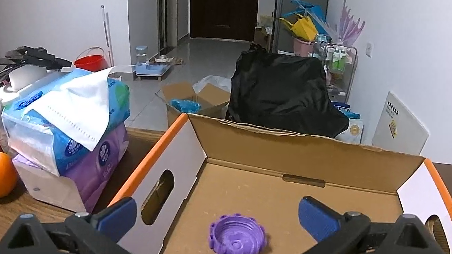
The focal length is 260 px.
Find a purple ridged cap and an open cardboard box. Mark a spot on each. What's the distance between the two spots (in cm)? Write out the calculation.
Purple ridged cap: at (238, 241), depth ≈ 22.5 cm
Open cardboard box: at (154, 153), depth ≈ 24.2 cm
Difference across the image ≈ 11.5 cm
Depth difference = 24.2 - 22.5 = 1.7 cm
Total distance = √(difference across the image² + depth difference²) = √(11.5² + 1.7²) = 11.6 cm
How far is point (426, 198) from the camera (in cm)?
22.5
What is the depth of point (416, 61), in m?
0.866
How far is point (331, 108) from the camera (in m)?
1.149
